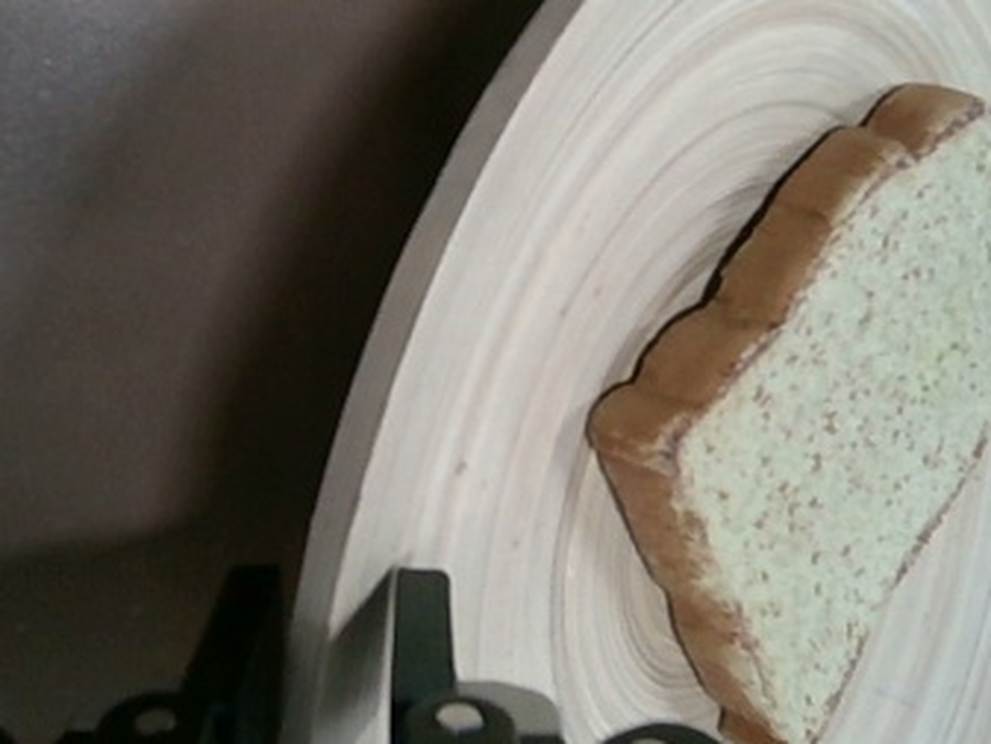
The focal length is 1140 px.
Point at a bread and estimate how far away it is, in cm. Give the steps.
Pixel: (801, 424)
Edge pixels: (676, 624), (979, 100)
Size in pixels = sqrt((979 - 676)^2 + (624 - 100)^2) = 605 px
True size ≈ 13.5 cm
Depth = focal length * true size / size in pixels = 1140 * 13.5 / 605 = 25.4 cm
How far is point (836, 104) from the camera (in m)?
0.25
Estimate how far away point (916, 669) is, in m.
0.32
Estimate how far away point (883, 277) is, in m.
0.25
